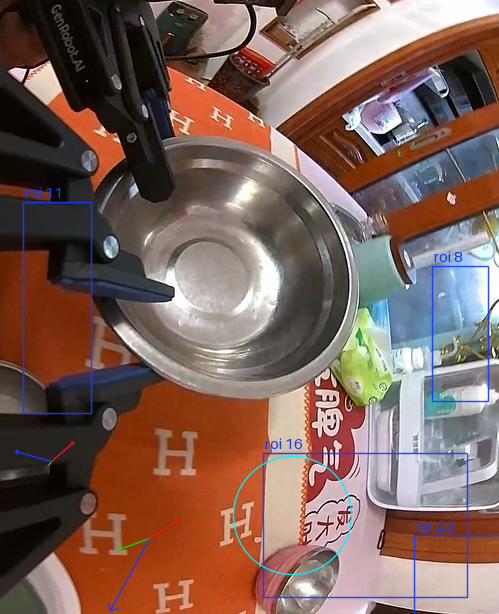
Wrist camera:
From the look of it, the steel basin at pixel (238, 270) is 19 cm from the camera.
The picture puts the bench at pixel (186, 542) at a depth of 21 cm.
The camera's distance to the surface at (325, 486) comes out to 36 cm.
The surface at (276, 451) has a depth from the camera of 31 cm.
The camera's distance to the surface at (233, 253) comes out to 19 cm.
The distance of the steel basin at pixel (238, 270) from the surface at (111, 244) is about 11 cm.
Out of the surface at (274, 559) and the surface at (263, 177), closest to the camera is the surface at (263, 177).
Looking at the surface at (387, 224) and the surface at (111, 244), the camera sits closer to the surface at (111, 244).
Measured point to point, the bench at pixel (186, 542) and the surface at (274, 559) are 12 cm apart.
